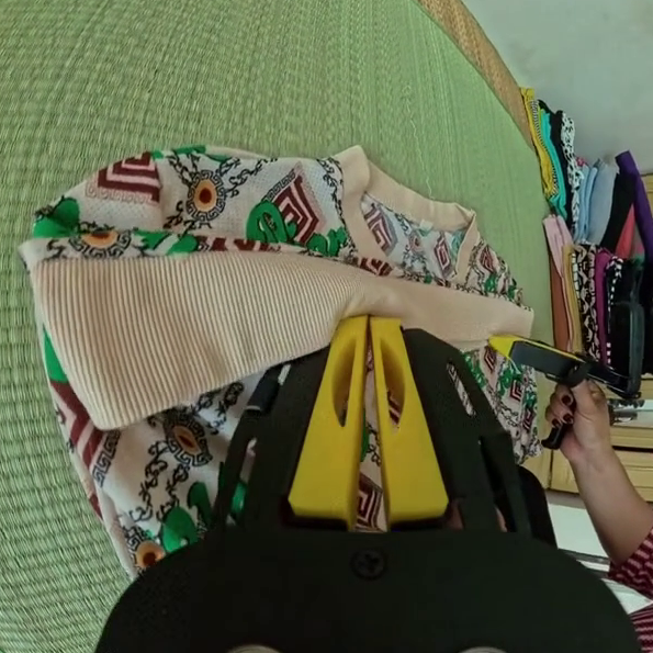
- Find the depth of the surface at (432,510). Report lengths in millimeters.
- 59 millimeters
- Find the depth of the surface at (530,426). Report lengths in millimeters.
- 472 millimeters
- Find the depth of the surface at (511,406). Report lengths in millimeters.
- 430 millimeters
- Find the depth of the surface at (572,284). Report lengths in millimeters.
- 711 millimeters
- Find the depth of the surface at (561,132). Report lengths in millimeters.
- 771 millimeters
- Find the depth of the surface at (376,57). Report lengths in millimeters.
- 281 millimeters
